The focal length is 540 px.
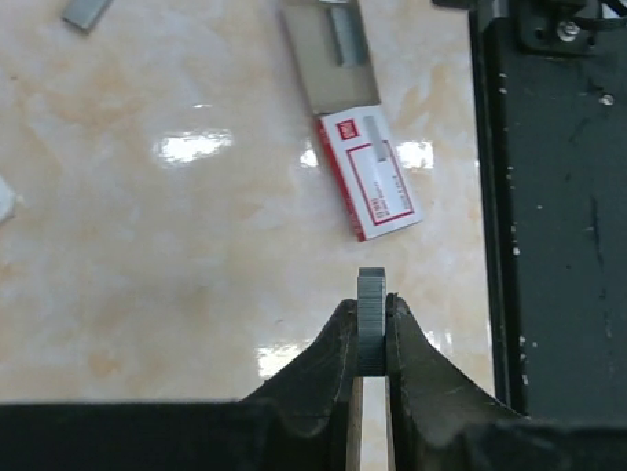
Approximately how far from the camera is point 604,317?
322 millimetres

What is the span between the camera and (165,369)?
0.872ft

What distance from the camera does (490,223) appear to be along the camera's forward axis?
320 millimetres

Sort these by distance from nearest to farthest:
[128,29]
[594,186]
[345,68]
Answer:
[128,29] → [345,68] → [594,186]

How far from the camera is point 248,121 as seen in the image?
11.48 inches

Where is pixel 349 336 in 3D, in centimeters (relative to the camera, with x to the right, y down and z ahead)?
(0.8, 2.1, 11.1)

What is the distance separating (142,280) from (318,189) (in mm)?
101

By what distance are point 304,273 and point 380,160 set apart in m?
0.07

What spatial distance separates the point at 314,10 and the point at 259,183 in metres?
0.11

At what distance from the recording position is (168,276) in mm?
272

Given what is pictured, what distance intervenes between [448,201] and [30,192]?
0.22m

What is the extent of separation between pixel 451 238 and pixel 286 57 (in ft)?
0.46

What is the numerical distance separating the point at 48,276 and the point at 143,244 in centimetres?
4.3

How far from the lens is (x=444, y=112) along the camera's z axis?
32.0 cm

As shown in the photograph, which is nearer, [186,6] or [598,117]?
[186,6]

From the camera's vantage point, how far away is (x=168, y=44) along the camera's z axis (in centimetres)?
28.7

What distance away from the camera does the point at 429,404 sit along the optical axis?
0.08 metres

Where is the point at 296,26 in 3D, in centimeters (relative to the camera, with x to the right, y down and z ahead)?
(-0.9, -11.7, 30.5)

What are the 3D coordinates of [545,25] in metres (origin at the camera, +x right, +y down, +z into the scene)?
(0.150, -0.136, 0.335)

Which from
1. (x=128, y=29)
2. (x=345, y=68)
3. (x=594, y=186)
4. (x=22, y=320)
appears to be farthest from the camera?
(x=594, y=186)

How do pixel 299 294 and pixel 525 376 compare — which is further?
pixel 525 376

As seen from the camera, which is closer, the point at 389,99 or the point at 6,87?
the point at 6,87

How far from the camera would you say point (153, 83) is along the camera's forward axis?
0.28 metres
